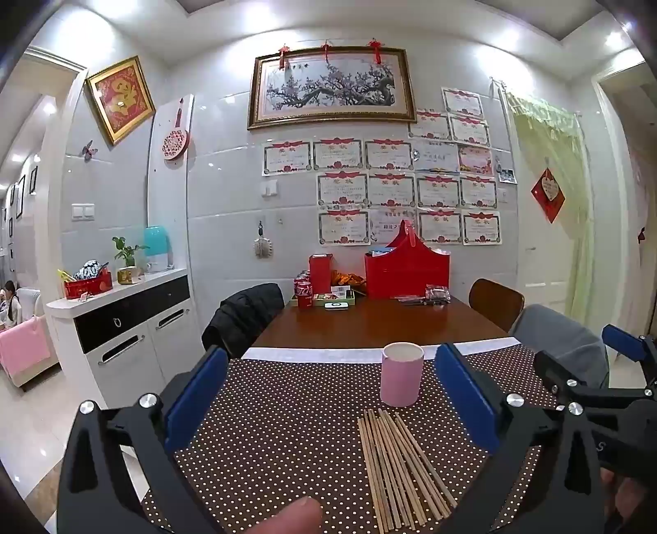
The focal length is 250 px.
<question>What's the distance to the brown dotted tablecloth at column 287, row 431 from the camera position? Round it.</question>
<answer>38 cm.</answer>
<question>Estimate depth: the wooden table at column 369, row 321. Round it.</question>
<answer>90 cm.</answer>
<question>Which is nearest the camera out of the upright pink cup at column 401, row 374 and the white sideboard at column 122, row 324?</question>
<answer>The upright pink cup.</answer>
<question>Which is farther away in this picture, the black jacket at column 242, row 316 or the spot at pixel column 366, row 247?</question>
<answer>The spot at pixel column 366, row 247.</answer>
<question>Find the depth of the spot at pixel column 306, row 154. Round it.</question>
<answer>127 cm.</answer>
<question>The white sideboard at column 122, row 324 is how far from the brown dotted tablecloth at column 287, row 431? Round it.</question>
<answer>97 cm.</answer>
